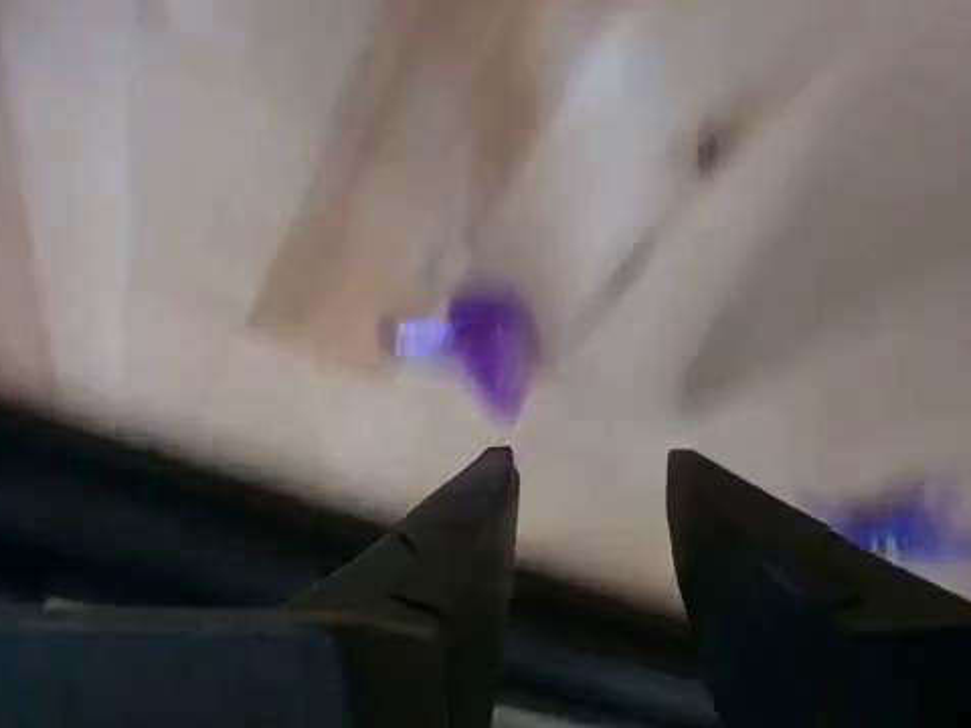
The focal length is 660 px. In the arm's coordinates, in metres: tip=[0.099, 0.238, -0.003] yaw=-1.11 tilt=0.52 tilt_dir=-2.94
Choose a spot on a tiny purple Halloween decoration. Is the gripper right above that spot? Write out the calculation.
Tiny purple Halloween decoration: at (484, 336)
Spot straight below the gripper: (604, 445)
Offset right in the picture ≈ -0.018 m
Offset up in the picture ≈ 0.026 m
Picture right, in the arm's axes = (cos(yaw), sin(yaw)) = (cos(-1.11), sin(-1.11)) = (0.445, -0.896)
Picture up, in the arm's axes = (-sin(yaw), cos(yaw)) = (0.896, 0.445)
Move = offset right × picture right + offset up × picture up = -0.018 × (0.445, -0.896) + 0.026 × (0.896, 0.445) = (0.015, 0.028) m
Target = tip + move = (0.099, 0.238) + (0.015, 0.028) = (0.114, 0.266) m
Length of the move = √(0.015² + 0.028²) = 0.032 m
Lined up (within 0.02 m)? 0.032 ≥ 0.02, so no
